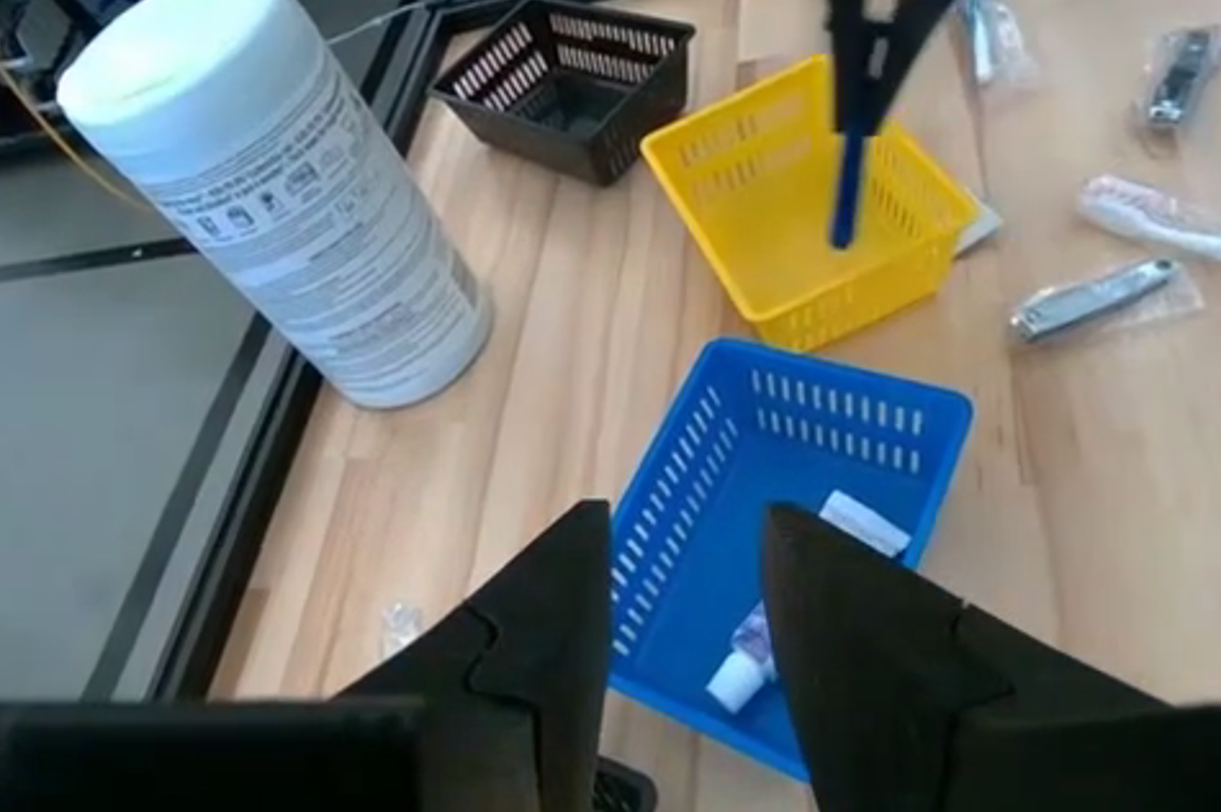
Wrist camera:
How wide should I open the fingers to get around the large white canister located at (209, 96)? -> Close to 0.097 m.
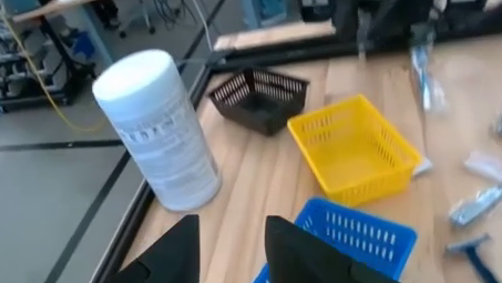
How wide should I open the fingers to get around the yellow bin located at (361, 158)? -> Close to 0.116 m.
